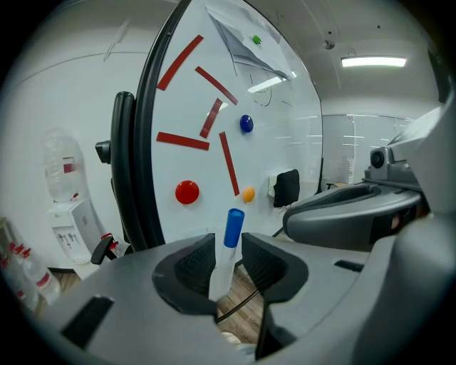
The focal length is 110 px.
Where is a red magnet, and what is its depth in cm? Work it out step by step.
Pixel: (187, 190)
Endpoints: (175, 192), (199, 192)
Size in pixels = 199 − 175 = 24 px
Actual size ≈ 2.8 cm
Distance = focal length × actual size / size in pixels = 110 × 2.8 / 24 = 12.8 cm
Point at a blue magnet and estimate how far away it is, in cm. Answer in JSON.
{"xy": [246, 122], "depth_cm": 15.7}
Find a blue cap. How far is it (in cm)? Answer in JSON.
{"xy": [235, 221], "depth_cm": 10.4}
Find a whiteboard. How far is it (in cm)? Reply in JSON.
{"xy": [283, 141], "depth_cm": 26.4}
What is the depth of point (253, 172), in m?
0.202
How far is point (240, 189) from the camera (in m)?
0.189
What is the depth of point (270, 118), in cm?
21.2
